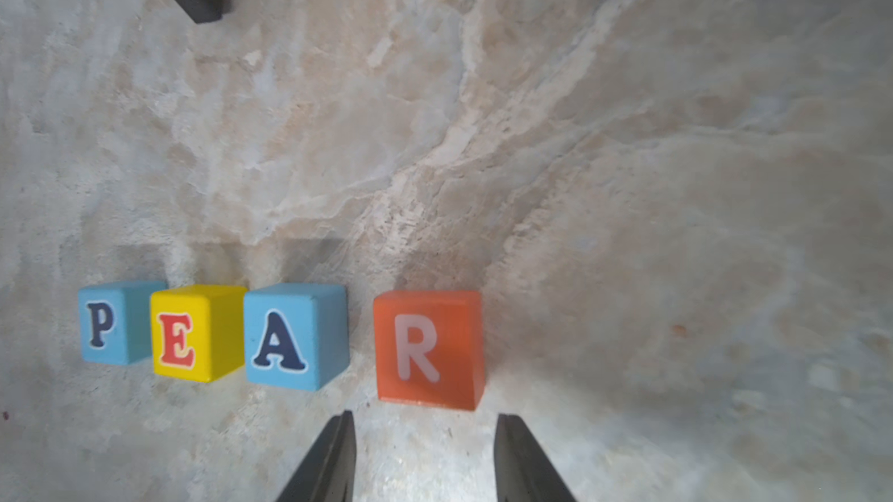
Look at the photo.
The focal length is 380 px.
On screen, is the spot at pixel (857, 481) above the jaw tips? no
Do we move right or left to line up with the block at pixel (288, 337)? left
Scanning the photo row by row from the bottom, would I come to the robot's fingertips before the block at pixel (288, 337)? yes
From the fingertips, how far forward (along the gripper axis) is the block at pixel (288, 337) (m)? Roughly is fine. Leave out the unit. 0.03
